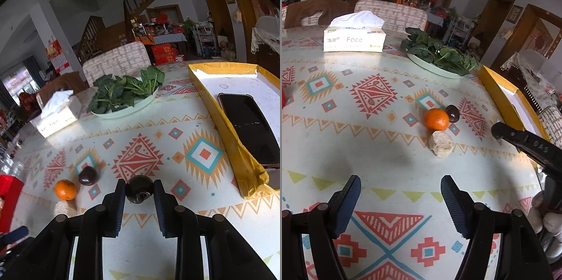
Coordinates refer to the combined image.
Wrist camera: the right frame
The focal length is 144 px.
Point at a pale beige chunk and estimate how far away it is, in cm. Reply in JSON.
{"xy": [440, 143], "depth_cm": 16.5}
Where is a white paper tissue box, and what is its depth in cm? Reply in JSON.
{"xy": [354, 41], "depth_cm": 24.8}
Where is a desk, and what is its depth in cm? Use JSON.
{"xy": [378, 150], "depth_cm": 15.8}
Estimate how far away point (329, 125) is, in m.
0.158
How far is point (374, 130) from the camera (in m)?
0.171
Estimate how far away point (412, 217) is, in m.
0.126
